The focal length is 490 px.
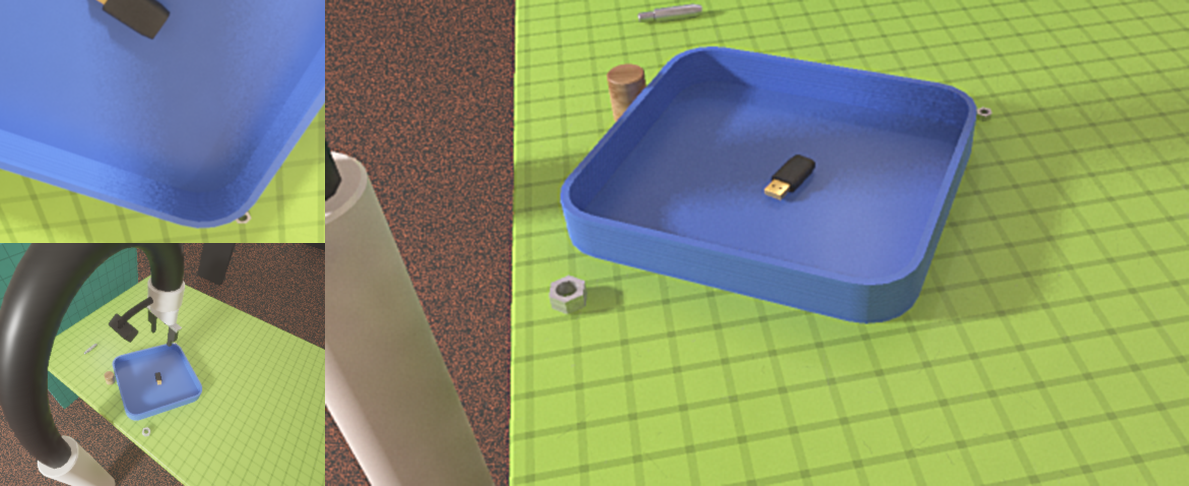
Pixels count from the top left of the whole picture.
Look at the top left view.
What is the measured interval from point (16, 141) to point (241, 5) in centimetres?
14.6

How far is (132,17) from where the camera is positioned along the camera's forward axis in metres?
0.240

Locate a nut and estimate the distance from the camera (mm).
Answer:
[245,218], 319 mm

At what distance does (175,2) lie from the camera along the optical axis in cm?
24.5

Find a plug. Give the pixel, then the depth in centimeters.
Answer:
(128, 3), 23.6 centimeters

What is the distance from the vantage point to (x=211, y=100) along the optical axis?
0.274 m

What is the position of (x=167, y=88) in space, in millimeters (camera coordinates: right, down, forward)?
(3, -18, 270)

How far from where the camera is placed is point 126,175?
29.6cm

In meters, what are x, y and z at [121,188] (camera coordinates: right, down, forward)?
(-0.024, 0.039, 0.285)

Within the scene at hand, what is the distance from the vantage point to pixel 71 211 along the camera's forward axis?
0.322m

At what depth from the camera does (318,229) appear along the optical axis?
32.7cm

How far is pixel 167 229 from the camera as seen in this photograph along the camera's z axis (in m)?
0.329

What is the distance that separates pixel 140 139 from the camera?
0.288 m

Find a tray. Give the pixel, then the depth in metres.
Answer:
(110,92), 0.272 metres
